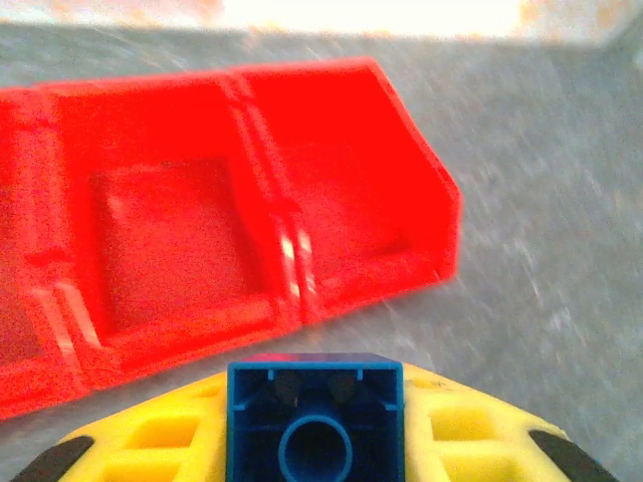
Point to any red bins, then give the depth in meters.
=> (x=342, y=201), 0.34 metres
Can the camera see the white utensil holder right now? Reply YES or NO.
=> NO
